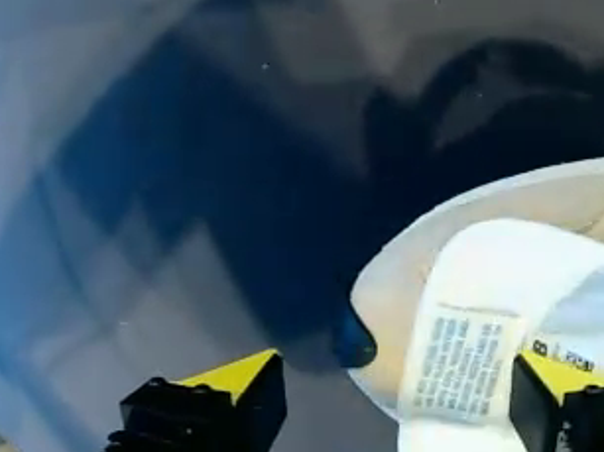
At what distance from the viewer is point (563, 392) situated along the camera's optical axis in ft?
0.247

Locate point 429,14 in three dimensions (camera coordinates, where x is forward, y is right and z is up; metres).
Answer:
(0.137, 0.045, 0.080)

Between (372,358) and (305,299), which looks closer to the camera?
(372,358)

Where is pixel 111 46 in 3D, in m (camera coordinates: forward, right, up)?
(0.197, -0.110, 0.093)

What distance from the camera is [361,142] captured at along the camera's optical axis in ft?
0.518

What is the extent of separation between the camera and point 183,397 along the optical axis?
0.084m

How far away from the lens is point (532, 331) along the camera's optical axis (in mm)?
92

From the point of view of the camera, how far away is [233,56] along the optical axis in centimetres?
17.1

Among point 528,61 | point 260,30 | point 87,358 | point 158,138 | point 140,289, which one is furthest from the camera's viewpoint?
point 87,358

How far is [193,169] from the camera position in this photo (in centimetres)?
19.0

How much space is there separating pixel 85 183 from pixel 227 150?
0.106m

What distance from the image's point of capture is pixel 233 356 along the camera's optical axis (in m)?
0.207

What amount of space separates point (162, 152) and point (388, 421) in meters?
0.169

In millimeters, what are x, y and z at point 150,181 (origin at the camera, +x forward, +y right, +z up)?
(202, -78, 21)

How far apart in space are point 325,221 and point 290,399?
98 mm

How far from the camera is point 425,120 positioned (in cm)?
14.7

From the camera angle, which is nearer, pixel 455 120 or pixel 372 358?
pixel 372 358

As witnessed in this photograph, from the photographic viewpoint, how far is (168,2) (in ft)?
0.584

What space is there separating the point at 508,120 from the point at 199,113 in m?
0.132

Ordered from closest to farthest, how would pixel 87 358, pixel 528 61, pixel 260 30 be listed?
pixel 528 61
pixel 260 30
pixel 87 358

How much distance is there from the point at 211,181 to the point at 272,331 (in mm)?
74

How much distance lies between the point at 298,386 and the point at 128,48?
191 millimetres

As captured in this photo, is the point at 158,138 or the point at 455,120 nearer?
the point at 455,120
